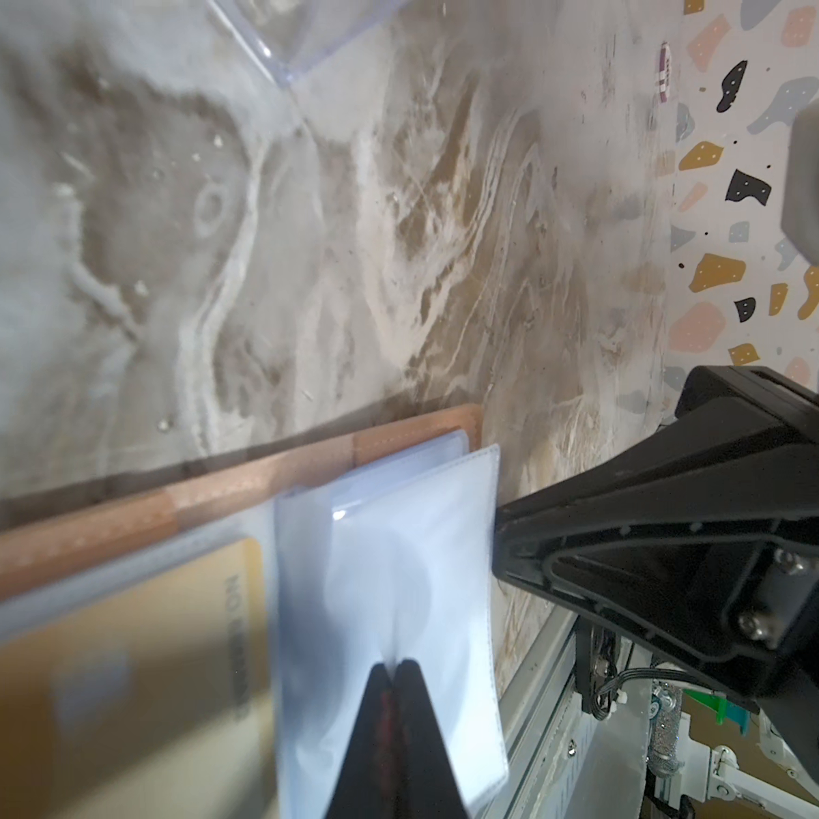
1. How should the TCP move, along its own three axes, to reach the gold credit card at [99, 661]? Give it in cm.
About 4.0 centimetres to the left, 3.3 centimetres up and 1.8 centimetres back.
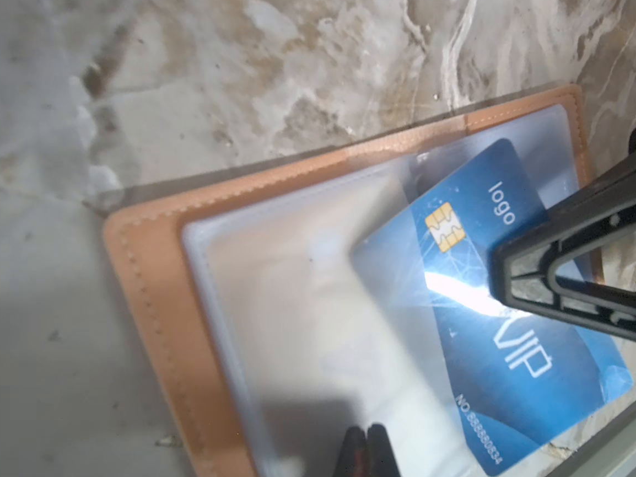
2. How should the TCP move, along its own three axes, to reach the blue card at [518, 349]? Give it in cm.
About 4.8 centimetres to the right, 0.9 centimetres up and 2.5 centimetres forward.
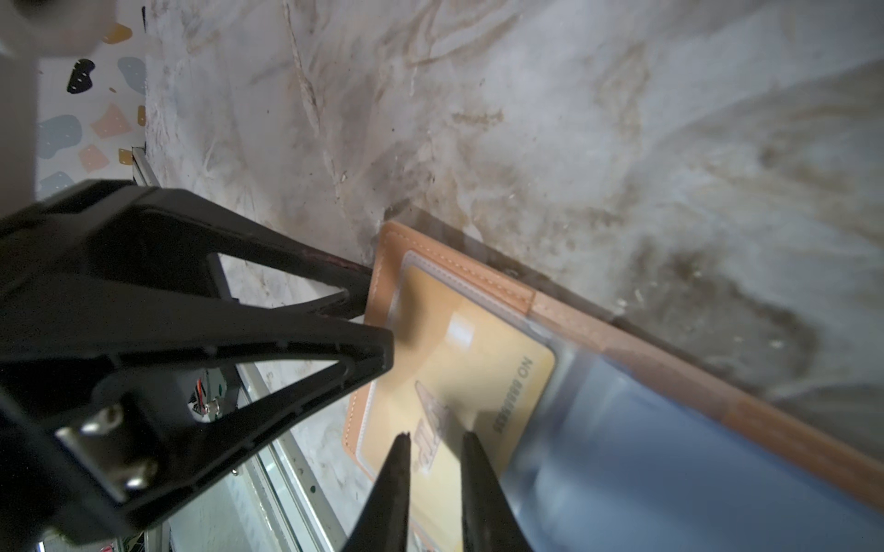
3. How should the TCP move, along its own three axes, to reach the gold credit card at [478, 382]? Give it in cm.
About 1.4 centimetres to the right, 1.8 centimetres up and 0.8 centimetres forward.
